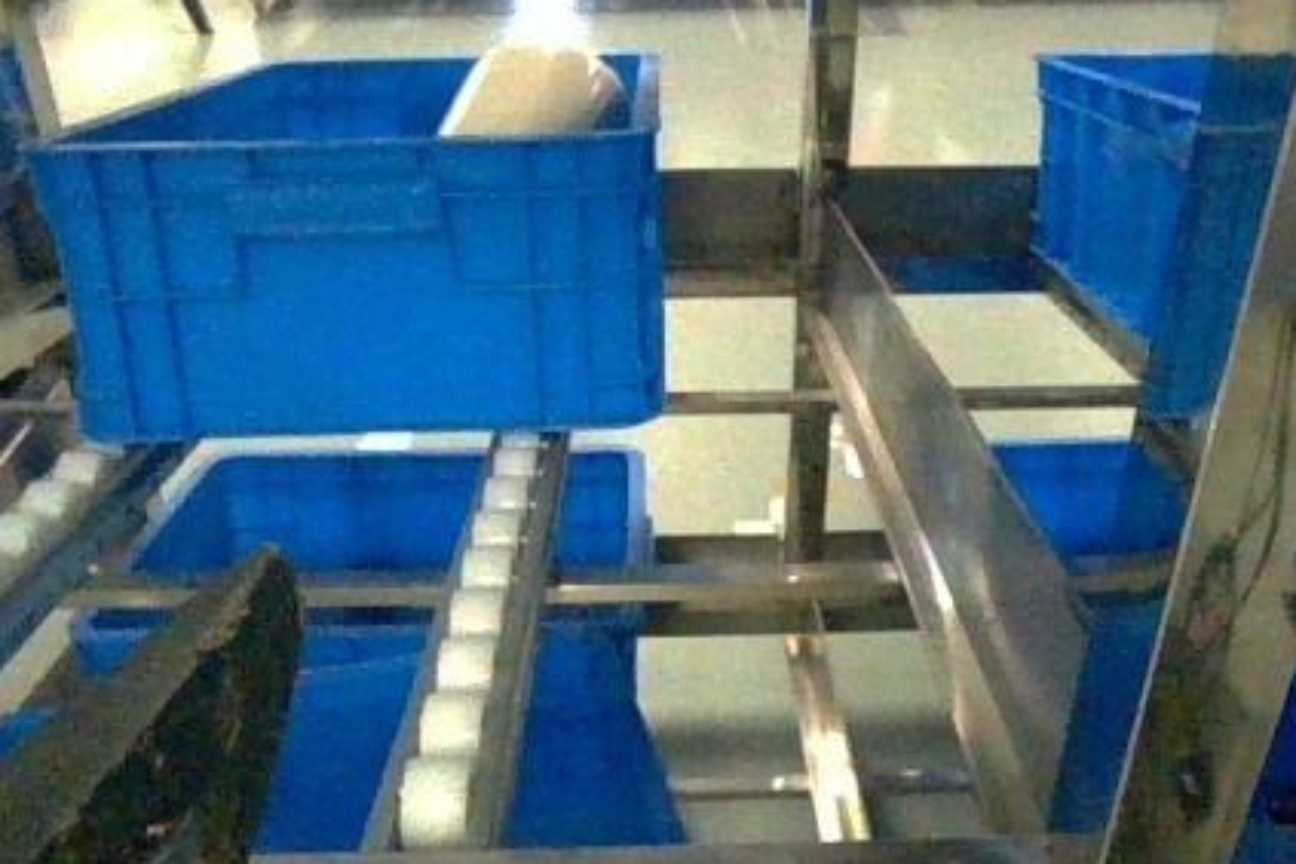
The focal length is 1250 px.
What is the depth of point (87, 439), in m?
0.654
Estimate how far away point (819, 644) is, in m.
1.191
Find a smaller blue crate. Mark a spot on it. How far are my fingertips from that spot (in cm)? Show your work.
Where the fingertips would meet: pixel (824, 599), depth: about 10.0 cm
Smaller blue crate: pixel (350, 237), depth: about 62.3 cm
Forward = object depth - fingertip depth = 62.3 - 10.0 = 52.3 cm
Right of the fingertips: about -19.2 cm
Down from the fingertips: about -6.3 cm
Total distance = sqrt(forward^2 + right^2 + down^2) = sqrt(52.3^2 + (-19.2)^2 + (-6.3)^2) = 56.1 cm
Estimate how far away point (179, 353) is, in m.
0.642
